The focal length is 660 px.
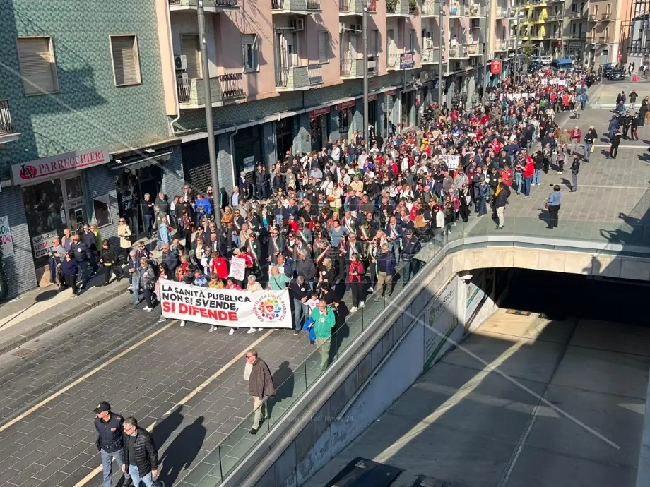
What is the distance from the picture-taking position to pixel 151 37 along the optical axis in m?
22.2

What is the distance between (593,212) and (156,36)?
54.0 ft

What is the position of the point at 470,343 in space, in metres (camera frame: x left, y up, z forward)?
(-5.30, -3.66, 24.47)

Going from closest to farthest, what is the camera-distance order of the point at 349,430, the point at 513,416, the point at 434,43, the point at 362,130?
the point at 349,430 < the point at 513,416 < the point at 362,130 < the point at 434,43

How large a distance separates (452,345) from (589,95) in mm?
47497

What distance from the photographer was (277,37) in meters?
29.7

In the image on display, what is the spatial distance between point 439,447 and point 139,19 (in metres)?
16.2

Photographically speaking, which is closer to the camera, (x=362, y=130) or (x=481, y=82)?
(x=362, y=130)

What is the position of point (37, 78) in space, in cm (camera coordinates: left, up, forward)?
(813, 466, 1827)

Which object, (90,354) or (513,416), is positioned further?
(513,416)

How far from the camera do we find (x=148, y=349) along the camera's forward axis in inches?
587

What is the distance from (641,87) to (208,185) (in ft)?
196

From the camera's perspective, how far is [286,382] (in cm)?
1161

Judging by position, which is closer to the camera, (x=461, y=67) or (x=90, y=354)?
(x=90, y=354)

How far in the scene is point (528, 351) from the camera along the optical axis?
24.2m

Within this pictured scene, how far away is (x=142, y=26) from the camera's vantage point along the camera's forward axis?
2174cm

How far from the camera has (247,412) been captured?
39.7ft

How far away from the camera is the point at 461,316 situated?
23946 mm

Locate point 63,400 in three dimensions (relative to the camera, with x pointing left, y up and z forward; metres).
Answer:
(5.15, -3.10, 12.78)

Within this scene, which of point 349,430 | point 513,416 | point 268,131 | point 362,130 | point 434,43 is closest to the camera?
point 349,430

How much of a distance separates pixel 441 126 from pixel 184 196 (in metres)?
19.7

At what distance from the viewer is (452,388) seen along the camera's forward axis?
19899mm

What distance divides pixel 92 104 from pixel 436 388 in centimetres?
1350
